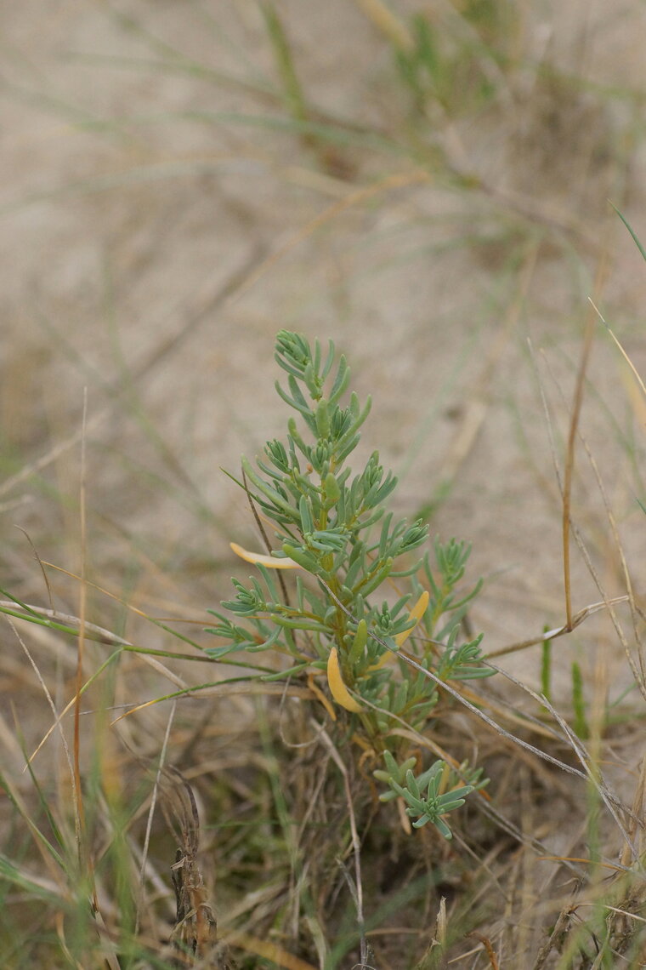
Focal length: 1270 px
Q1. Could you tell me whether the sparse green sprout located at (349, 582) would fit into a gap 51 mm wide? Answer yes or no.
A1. No

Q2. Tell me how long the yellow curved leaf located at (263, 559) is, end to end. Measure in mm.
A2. 26 mm

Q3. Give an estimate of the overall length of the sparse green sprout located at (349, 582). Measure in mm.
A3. 185 mm

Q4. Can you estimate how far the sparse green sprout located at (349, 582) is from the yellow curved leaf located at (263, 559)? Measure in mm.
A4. 32 mm

